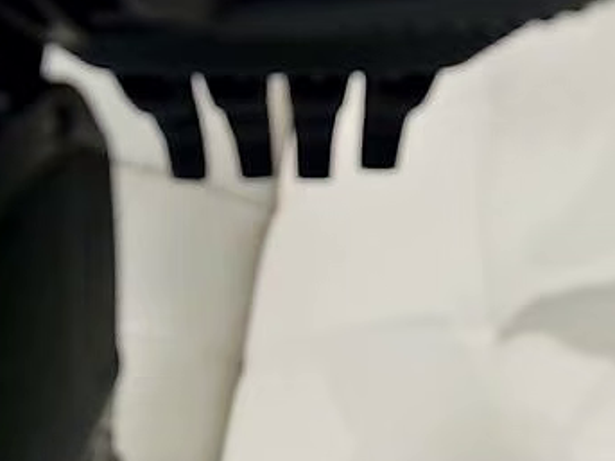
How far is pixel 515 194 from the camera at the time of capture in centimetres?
32.2

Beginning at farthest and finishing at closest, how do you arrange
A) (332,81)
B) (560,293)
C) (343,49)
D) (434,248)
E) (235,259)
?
(235,259) → (434,248) → (560,293) → (332,81) → (343,49)

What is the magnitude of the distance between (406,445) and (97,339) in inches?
11.27

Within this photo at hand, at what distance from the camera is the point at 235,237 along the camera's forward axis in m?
0.547

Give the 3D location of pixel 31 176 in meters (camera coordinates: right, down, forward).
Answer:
(-0.033, -0.006, 0.064)

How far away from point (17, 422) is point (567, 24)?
363mm

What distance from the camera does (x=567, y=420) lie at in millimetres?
254

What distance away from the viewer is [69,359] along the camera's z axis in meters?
0.077

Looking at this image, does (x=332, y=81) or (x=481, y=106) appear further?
(x=481, y=106)

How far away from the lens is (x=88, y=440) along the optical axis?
0.291 feet

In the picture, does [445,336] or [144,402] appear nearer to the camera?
[445,336]

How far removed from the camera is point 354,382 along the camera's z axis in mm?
394

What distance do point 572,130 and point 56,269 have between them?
0.995 ft

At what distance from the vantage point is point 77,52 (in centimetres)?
6.7

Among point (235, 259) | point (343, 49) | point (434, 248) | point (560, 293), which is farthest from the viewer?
point (235, 259)

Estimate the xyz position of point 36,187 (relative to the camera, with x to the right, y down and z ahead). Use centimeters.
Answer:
(-3.2, -0.5, 6.5)

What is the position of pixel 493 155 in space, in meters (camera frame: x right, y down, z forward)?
(0.121, -0.049, 0.347)

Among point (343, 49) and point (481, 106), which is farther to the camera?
point (481, 106)

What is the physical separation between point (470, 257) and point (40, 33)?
30.9 centimetres

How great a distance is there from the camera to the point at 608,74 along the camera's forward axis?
0.294 m

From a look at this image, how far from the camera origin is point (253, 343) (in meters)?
0.535

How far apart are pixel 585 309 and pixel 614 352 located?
0.079ft

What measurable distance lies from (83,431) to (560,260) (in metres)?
0.259
